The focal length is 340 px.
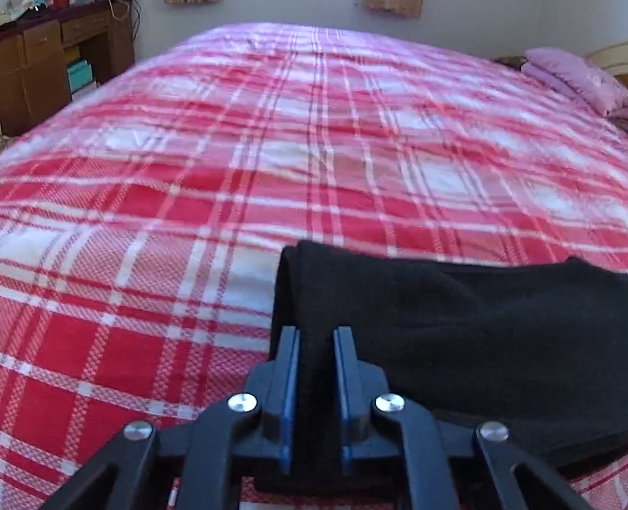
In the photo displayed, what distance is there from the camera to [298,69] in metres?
0.570

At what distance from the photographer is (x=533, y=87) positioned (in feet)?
3.178

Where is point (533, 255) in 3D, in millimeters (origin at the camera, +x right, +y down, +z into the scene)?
(192, 1, 253)

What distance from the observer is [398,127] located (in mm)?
413

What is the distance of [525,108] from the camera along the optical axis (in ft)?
2.156

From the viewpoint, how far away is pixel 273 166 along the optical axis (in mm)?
289

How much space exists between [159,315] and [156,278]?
0.024 meters

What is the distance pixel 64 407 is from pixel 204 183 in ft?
0.625

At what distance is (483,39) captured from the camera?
1.797 metres

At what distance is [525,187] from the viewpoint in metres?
0.348

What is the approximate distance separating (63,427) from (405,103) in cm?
56.4

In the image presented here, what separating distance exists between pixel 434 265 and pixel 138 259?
177mm

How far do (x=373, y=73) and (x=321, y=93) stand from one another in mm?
225

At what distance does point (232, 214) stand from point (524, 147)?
0.473m

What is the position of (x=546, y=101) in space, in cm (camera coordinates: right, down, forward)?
(76.0, -49.8, 83.4)

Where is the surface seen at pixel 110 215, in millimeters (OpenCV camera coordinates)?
(-142, -27, 206)

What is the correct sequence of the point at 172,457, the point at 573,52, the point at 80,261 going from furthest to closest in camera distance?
the point at 573,52 → the point at 80,261 → the point at 172,457

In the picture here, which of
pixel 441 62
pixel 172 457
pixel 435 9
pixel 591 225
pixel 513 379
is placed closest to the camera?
pixel 172 457

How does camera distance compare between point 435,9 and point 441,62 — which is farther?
point 435,9

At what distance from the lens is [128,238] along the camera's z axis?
189 millimetres

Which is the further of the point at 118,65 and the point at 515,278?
the point at 118,65

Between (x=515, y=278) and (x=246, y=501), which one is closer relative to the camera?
(x=246, y=501)

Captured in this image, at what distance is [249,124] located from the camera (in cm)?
35.6
